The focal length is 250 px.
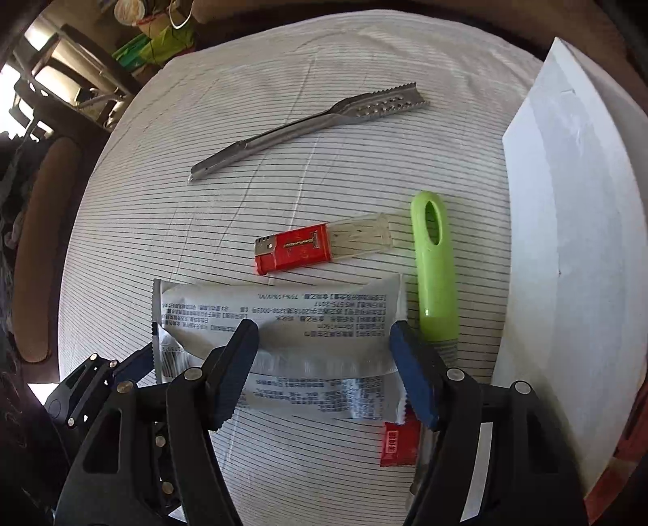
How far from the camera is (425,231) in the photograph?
12.6cm

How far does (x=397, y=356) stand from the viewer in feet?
0.32

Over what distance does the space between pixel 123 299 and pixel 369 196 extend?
23.0 centimetres

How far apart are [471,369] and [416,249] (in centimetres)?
7.9

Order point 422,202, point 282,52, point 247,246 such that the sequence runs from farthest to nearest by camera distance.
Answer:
point 282,52 > point 247,246 > point 422,202

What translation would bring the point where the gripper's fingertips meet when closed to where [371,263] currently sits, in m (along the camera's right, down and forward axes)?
(0.027, -0.035, 0.012)

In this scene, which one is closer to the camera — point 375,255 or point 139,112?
point 375,255

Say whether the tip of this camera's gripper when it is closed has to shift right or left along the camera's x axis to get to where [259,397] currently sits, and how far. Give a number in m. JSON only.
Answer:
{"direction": "left", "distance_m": 0.036}

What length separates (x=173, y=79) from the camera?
0.756 feet

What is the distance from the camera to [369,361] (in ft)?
0.36

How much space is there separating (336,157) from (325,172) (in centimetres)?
1.4

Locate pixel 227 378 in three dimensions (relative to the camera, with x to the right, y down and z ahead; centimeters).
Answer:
(-3.2, 4.0, 7.5)

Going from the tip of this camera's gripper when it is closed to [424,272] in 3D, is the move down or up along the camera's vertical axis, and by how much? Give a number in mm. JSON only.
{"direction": "up", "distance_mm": 31}

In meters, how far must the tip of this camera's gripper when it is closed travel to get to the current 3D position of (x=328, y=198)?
0.08

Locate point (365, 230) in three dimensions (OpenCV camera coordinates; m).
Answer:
(0.025, -0.018, 0.141)

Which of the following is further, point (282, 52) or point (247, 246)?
point (282, 52)

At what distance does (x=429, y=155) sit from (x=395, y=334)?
0.384 ft

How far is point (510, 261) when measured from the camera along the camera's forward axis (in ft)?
0.40

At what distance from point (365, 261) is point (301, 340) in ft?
0.19

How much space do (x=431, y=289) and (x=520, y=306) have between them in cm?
5.0

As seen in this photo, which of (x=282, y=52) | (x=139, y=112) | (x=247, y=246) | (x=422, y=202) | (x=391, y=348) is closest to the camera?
(x=391, y=348)

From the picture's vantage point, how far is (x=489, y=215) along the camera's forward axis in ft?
0.43

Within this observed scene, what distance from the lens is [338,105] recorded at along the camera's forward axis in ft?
0.51

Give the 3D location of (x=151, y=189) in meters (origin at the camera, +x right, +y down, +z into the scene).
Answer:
(-0.164, -0.069, 0.192)

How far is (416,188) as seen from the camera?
143 mm

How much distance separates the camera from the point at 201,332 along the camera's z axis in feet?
0.42

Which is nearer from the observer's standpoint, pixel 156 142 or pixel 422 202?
pixel 422 202
